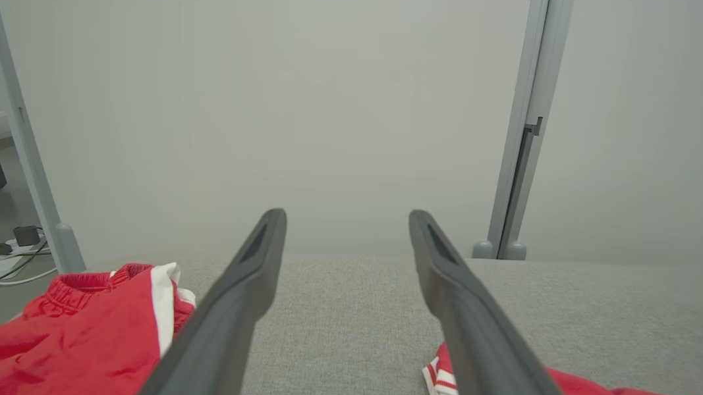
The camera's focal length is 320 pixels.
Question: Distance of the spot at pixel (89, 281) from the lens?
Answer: The estimated depth of the spot at pixel (89, 281) from the camera is 329 mm.

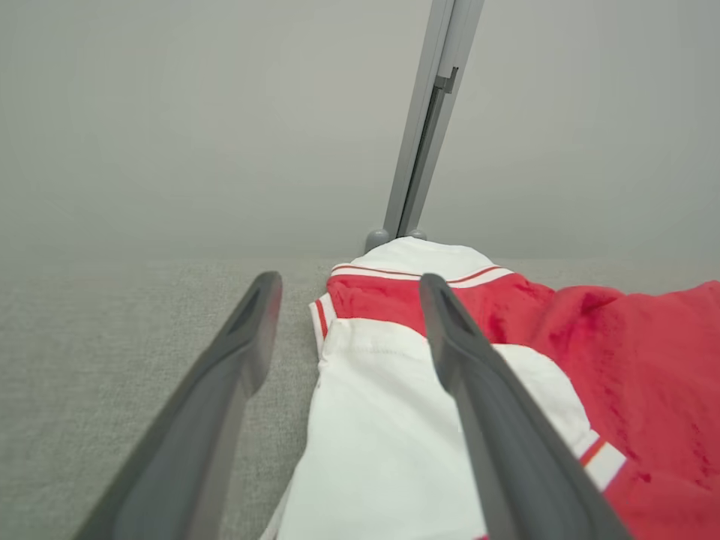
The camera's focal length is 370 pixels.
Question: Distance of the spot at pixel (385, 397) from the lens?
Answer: The estimated depth of the spot at pixel (385, 397) from the camera is 187 mm.

